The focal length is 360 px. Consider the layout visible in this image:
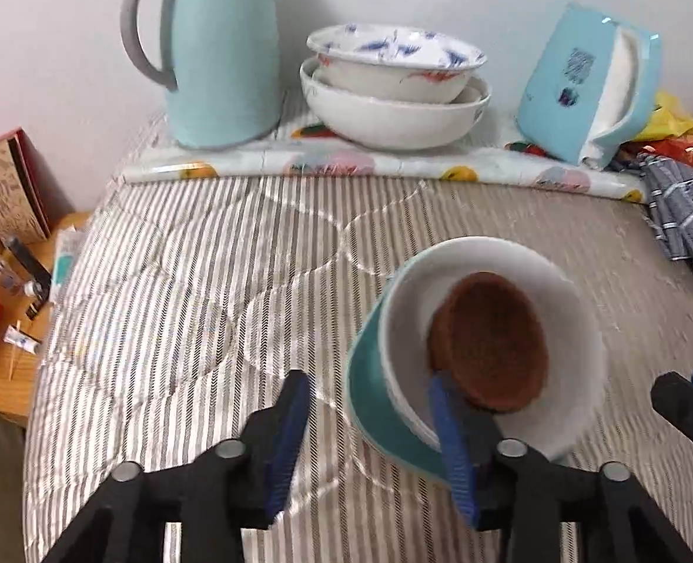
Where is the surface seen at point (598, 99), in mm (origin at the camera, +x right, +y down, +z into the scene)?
(276, -207, 290)

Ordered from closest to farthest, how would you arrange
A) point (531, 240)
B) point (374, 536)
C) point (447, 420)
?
1. point (447, 420)
2. point (374, 536)
3. point (531, 240)

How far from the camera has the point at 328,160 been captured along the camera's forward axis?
12.35 inches

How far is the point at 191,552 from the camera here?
0.145 ft

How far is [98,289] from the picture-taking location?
24.8 centimetres

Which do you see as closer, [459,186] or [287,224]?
[287,224]

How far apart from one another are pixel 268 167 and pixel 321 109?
0.236ft

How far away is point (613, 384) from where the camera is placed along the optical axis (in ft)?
0.72

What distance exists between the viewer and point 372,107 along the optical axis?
0.27 meters

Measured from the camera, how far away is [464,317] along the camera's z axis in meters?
0.17

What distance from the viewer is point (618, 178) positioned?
0.34 m

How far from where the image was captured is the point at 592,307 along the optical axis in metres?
0.26

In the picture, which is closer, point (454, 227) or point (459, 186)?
point (454, 227)

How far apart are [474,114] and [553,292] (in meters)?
0.20

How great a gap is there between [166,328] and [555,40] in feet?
1.61

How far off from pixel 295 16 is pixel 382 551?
51.9 cm

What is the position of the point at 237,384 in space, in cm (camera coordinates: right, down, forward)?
(-7.0, 6.5, 21.6)
